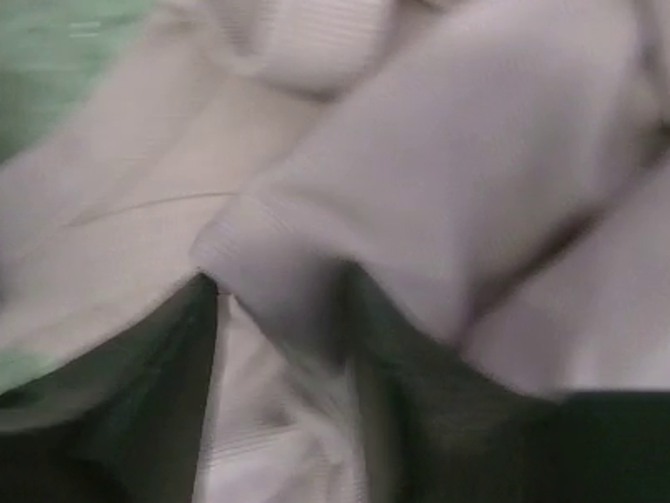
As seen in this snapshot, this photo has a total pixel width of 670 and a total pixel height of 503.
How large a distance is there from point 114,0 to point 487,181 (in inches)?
4.35

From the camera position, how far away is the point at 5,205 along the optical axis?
0.17m

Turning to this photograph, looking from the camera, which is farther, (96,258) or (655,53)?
(96,258)

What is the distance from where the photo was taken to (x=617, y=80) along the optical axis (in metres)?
0.14

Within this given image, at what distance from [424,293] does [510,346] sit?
25 mm

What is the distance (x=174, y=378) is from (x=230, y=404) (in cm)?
9.1

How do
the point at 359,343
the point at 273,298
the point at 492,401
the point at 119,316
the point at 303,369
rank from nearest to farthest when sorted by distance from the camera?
the point at 492,401 < the point at 359,343 < the point at 273,298 < the point at 303,369 < the point at 119,316

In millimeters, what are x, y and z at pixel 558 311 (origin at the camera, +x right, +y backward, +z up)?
(51, -153, -14)

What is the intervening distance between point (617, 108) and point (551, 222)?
0.03m

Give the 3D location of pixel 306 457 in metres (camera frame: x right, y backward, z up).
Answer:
(-0.008, -0.192, -0.059)

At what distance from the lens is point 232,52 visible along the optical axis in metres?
0.15

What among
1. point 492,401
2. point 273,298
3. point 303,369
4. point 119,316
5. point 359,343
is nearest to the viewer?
point 492,401

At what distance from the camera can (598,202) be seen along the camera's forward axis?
6.17 inches

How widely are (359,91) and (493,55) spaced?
0.096 ft

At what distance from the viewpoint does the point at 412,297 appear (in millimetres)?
152

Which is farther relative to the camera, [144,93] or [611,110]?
[144,93]

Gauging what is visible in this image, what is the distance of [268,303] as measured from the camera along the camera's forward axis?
143mm

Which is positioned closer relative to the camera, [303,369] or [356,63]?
[356,63]

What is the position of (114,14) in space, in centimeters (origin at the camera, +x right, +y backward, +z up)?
(-6.0, -17.1, 6.5)

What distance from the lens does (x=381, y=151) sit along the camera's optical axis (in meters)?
0.14

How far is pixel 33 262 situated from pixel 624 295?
151 millimetres

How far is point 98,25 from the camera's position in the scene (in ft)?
0.56

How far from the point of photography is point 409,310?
153 millimetres
